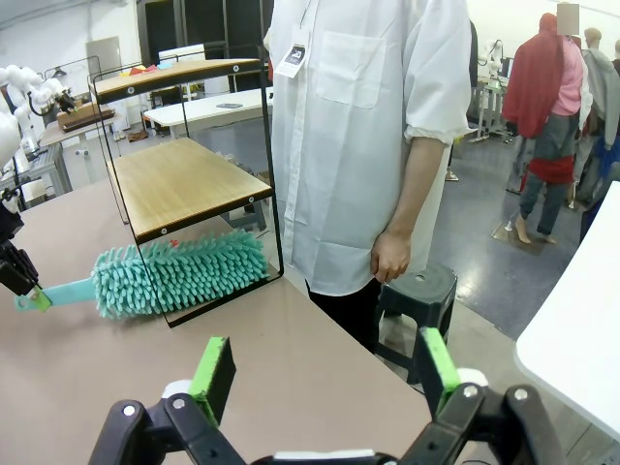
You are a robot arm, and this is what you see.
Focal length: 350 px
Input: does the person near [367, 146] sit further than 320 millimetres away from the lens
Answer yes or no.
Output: Yes.
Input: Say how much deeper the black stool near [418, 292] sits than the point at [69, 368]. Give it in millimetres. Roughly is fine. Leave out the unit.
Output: 756
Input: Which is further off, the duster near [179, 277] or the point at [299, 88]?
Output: point at [299, 88]
